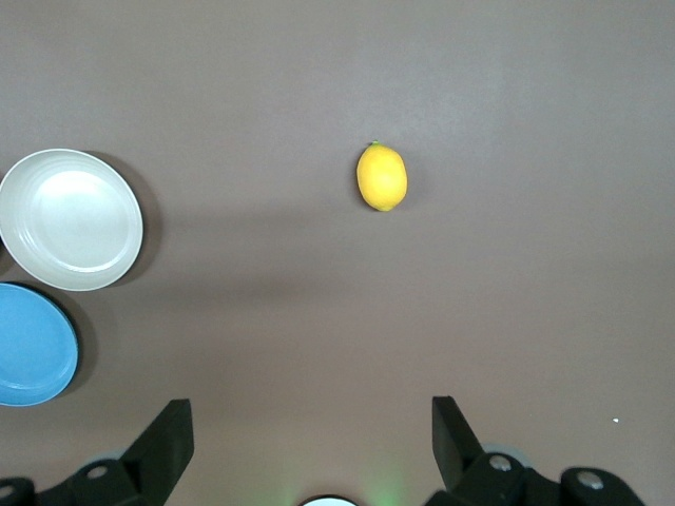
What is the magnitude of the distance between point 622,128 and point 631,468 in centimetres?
55.9

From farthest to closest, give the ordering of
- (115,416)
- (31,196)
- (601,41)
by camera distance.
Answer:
(115,416), (31,196), (601,41)

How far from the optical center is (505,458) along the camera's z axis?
105 mm

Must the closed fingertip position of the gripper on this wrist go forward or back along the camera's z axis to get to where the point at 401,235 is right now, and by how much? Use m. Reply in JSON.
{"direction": "forward", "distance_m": 0.424}

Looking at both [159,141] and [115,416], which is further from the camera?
[115,416]

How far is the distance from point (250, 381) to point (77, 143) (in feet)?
1.391

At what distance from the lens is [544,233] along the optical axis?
58.6cm

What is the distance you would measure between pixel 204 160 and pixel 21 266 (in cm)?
30.3

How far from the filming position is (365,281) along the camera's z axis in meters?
0.604

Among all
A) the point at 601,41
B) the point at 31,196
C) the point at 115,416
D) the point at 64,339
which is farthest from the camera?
the point at 115,416

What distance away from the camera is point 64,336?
0.610 metres

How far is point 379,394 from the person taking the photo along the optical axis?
0.648 meters

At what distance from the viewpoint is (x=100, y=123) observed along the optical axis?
550 millimetres

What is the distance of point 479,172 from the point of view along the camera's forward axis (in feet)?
1.858

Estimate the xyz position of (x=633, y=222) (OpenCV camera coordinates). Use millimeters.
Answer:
(422, -46, 582)

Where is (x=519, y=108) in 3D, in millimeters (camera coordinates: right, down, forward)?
(241, -197, 545)

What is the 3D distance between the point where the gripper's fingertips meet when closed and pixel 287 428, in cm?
55.2

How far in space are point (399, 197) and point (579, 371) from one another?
0.414m

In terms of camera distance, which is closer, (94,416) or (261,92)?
(261,92)

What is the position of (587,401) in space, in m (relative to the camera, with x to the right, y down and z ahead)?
(0.399, 0.236, 0.651)

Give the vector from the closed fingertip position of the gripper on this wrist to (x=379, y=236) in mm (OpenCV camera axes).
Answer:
(67, -86, 425)

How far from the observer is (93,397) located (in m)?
0.650

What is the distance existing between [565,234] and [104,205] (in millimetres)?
658

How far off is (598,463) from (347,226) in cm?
58.4

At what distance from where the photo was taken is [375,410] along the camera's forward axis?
654 mm

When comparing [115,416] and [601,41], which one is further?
[115,416]

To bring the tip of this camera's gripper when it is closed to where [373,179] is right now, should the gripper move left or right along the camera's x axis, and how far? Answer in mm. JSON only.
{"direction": "right", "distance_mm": 53}
